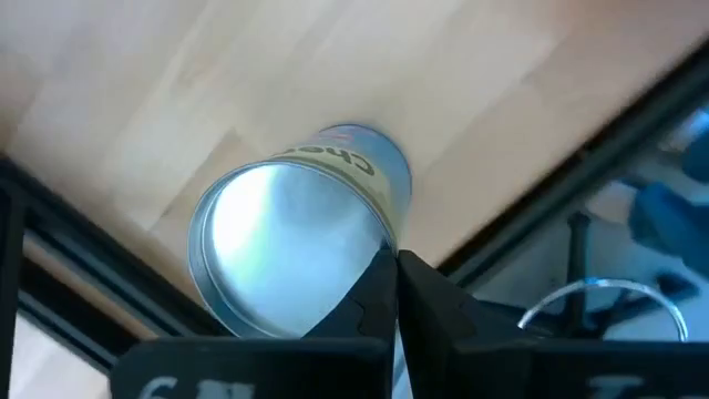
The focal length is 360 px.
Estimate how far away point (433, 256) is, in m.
0.217
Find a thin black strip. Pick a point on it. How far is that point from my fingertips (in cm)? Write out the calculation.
Where the fingertips would meet: at (391, 266), depth ≈ 11.0 cm
Thin black strip: at (646, 121), depth ≈ 18.4 cm
Forward = object depth - fingertip depth = 18.4 - 11.0 = 7.4 cm
Right of the fingertips ≈ 14.0 cm
Down from the fingertips ≈ -6.2 cm
Distance = √(forward² + right² + down²) = √(7.4² + 14.0² + (-6.2)²) = 17.0 cm
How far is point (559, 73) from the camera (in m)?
0.182
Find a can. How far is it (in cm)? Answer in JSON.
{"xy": [296, 217], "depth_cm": 11.6}
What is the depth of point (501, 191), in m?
0.203
